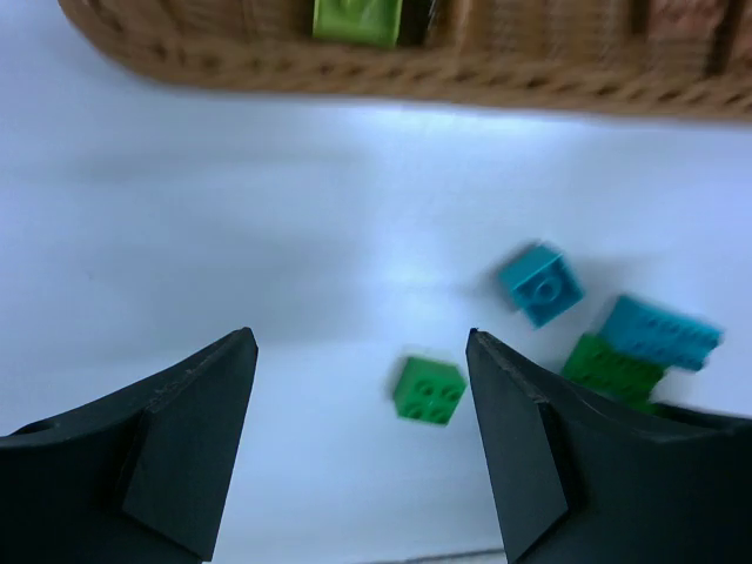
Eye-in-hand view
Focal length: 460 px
Operator: Should a centred tool travel away from or towards the right side of the frame to grab the teal brick at (541, 283)?
Robot: towards
Operator: Does nudging the lime brick at (357, 18) on its left side, as the camera sees it, move it closer or farther, relative to the teal brick at (541, 283)?
Robot: closer
